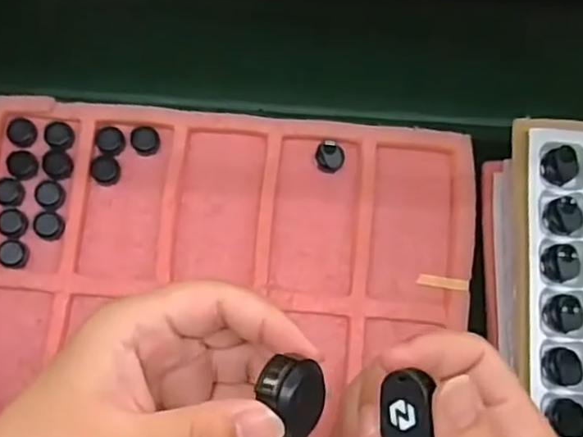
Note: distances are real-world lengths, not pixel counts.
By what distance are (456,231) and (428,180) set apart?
0.191 feet

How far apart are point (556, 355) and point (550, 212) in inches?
4.71

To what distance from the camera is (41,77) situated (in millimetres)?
1003

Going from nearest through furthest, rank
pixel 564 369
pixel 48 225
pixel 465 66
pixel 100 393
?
pixel 100 393 → pixel 564 369 → pixel 48 225 → pixel 465 66

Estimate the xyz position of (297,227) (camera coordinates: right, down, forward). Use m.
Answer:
(0.005, 0.009, 0.647)

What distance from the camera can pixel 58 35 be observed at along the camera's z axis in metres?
0.992

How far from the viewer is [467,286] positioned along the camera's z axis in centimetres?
63.7

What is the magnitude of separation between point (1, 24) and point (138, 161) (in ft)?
1.584

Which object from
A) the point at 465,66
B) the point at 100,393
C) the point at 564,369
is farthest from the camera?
the point at 465,66

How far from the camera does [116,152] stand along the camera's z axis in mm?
647

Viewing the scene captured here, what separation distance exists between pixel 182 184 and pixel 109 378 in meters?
0.441

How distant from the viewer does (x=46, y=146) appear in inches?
25.24

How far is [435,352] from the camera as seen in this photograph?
228 mm

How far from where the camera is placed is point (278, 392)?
0.205 metres

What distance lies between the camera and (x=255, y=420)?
0.200 m

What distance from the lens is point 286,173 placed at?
65.4 cm

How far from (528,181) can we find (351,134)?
180 mm

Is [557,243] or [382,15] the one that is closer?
[557,243]

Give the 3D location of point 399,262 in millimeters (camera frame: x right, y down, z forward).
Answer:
(107, 45, 649)

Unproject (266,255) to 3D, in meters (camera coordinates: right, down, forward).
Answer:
(-0.026, 0.037, 0.636)

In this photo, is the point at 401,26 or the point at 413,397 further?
the point at 401,26

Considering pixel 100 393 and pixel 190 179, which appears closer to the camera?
pixel 100 393

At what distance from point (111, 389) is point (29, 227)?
1.497ft
